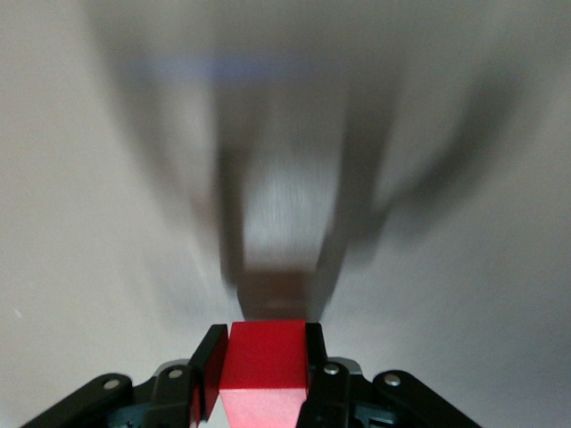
**Question:** whats closer to the camera the point at column 145, row 347 or the red cube at column 265, row 362
**Answer:** the red cube at column 265, row 362

**Question:** Compare the depth of the point at column 400, row 391 and the point at column 388, row 334; which is closer to the camera?
**Answer:** the point at column 400, row 391

**Question:** I need to know: is the point at column 508, row 300 over 40 centimetres from the camera? Yes or no?
**Answer:** no

**Question:** Estimate the distance between the camera and the point at column 514, row 101. A rough figure will do. Say it as you would aloud.
**Answer:** eleven centimetres

**Question:** Can you tell how far the point at column 258, row 109 is from the camera? A rough figure will do. Say it as you would aloud.
**Answer:** eleven centimetres

**Question:** Find the distance between the point at column 484, row 147 and the camera. A rough figure will do. Say it as you would aloud.
**Answer:** twelve centimetres

